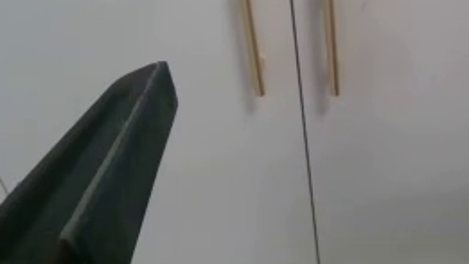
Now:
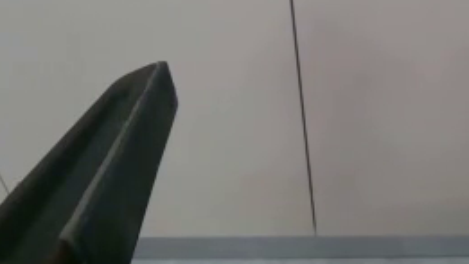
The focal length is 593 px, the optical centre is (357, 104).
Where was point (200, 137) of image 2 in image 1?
[224, 242]
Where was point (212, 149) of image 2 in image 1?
[235, 252]
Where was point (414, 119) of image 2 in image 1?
[410, 229]
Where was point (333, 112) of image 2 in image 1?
[340, 224]
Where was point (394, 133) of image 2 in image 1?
[393, 240]
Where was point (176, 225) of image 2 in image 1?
out of view
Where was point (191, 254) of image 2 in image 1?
out of view
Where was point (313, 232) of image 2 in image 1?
out of view
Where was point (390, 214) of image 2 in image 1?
out of view
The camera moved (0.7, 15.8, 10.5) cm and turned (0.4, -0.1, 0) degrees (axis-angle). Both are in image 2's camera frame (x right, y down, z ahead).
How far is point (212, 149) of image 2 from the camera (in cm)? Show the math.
Same point in image 1: (235, 252)
Lens distortion: small
Without the rotation = (235, 252) rotated by (-0.4, 0.1, 0) degrees = (236, 256)
Shift in y = 256 - 149 = 107 px
Pixels from centre = 256 - 104 = 152 px
Depth = (focal length * move down - pixels from centre * move ahead) / shift = (593 * 15.8 - 152 * 10.5) / 107 = (9369.4 - 1596) / 107 = 7773.4 / 107 = 72.6 cm
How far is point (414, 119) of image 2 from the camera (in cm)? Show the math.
Same point in image 1: (410, 229)
Lens distortion: small
Without the rotation = (410, 229) rotated by (-0.4, 0.1, 0) degrees = (411, 233)
Shift in y = 233 - 119 = 114 px
Pixels from centre = 233 - 104 = 129 px
Depth = (focal length * move down - pixels from centre * move ahead) / shift = (593 * 15.8 - 129 * 10.5) / 114 = (9369.4 - 1354.5) / 114 = 8014.9 / 114 = 70.3 cm
